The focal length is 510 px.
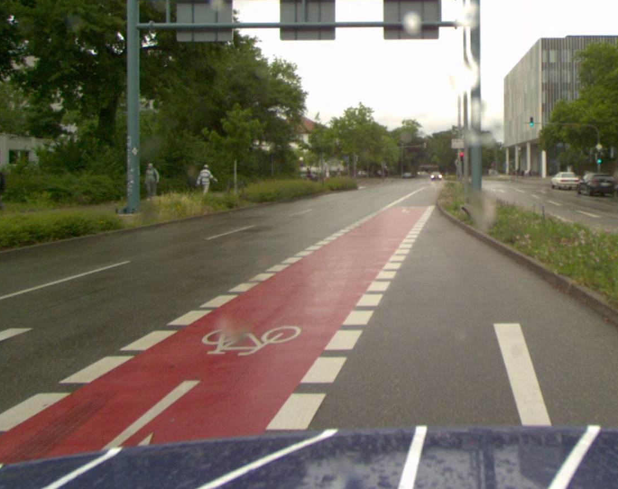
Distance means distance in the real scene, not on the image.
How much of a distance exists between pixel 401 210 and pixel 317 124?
62.9ft

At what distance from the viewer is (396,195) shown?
3070 centimetres

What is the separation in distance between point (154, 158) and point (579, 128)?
3811 centimetres

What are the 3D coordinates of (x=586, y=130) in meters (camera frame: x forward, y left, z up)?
(44.36, -27.02, 10.81)

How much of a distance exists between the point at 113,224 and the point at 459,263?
406 inches

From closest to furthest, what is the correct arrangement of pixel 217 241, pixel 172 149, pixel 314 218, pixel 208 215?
pixel 217 241, pixel 314 218, pixel 208 215, pixel 172 149

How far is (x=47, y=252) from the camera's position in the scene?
42.6 feet

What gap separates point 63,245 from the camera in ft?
44.5

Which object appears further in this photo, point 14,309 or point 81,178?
point 81,178

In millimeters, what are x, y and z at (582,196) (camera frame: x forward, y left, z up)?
(27814, -16369, 2685)

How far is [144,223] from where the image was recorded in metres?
17.0

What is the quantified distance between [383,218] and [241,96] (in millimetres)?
28114

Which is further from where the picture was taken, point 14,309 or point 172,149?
point 172,149

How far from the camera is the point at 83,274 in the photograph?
34.0ft

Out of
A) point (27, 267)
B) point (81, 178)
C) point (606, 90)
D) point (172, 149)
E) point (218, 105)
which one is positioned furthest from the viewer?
point (606, 90)

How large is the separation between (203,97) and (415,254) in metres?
33.0

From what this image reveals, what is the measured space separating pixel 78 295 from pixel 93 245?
607 centimetres

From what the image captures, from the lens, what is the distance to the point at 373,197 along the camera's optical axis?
2934 centimetres

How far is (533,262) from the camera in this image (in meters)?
7.42

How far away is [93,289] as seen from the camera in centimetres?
886

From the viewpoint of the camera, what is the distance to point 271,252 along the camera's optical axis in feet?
36.9

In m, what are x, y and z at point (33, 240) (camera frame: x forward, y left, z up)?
(13.15, 5.88, 0.23)
